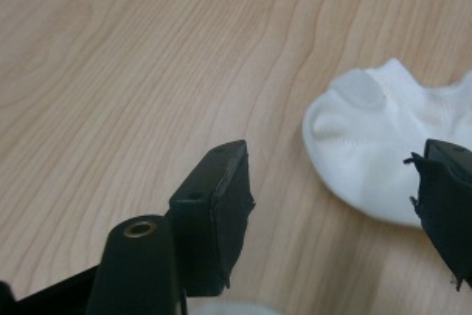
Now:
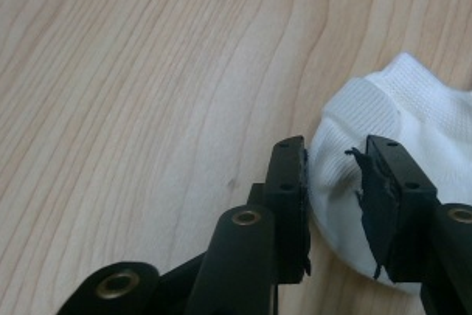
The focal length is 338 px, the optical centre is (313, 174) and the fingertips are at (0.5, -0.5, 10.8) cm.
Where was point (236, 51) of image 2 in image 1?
[244, 66]
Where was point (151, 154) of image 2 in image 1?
[174, 136]
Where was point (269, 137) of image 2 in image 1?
[266, 126]
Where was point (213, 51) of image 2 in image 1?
[226, 65]
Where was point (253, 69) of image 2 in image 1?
[256, 78]
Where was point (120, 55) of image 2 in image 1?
[154, 65]
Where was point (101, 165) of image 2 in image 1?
[135, 143]
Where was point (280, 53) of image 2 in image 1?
[277, 68]
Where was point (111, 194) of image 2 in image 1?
[140, 165]
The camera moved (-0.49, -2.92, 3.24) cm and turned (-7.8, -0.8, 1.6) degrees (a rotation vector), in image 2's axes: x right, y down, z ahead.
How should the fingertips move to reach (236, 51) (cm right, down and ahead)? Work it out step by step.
In image 1: (244, 66)
Lens distortion: small
Without the rotation = (244, 66) rotated by (7.8, 0.8, -1.6) degrees = (241, 15)
Shift in y = 15 − 51 = -36 px
Pixels from centre = 15 − 174 = -159 px
Depth = (focal length × move down − pixels from centre × move ahead) / shift = (338 × (-2.92) − (-159) × 3.24) / (-36) = (-986.96 − (-515.16)) / (-36) = -471.8 / (-36) = 13.1 cm
Right of the camera = (x − centre x) × depth / focal length = (236 − 313) × 13.1 / 338 = -3.0 cm
Down from the camera = (y − centre y) × depth / focal length = (51 − 174) × 13.1 / 338 = -4.8 cm
Offset = (right, down, depth) − fingertips = (-3.0, -4.8, 13.1) − (0.5, -0.5, 10.8) = (-3.5, -4.3, 2.3) cm
Would closing now pinch that exact spot? no
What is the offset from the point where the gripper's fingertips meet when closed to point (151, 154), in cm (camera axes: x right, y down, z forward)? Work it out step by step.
In image 1: (174, 136)
Lens distortion: small
Without the rotation = (174, 136) rotated by (7.8, 0.8, -1.6) degrees = (175, 93)
Shift in y = 93 − 154 = -61 px
Pixels from centre = 93 − 174 = -81 px
Depth = (focal length × move down − pixels from centre × move ahead) / shift = (338 × (-2.92) − (-81) × 3.24) / (-61) = (-986.96 − (-262.44)) / (-61) = -724.52 / (-61) = 11.9 cm
Right of the camera = (x − centre x) × depth / focal length = (151 − 313) × 11.9 / 338 = -5.7 cm
Down from the camera = (y − centre y) × depth / focal length = (154 − 174) × 11.9 / 338 = -0.7 cm
Offset = (right, down, depth) − fingertips = (-5.7, -0.7, 11.9) − (0.5, -0.5, 10.8) = (-6.2, -0.2, 1.1) cm
Would closing now pinch that exact spot? no
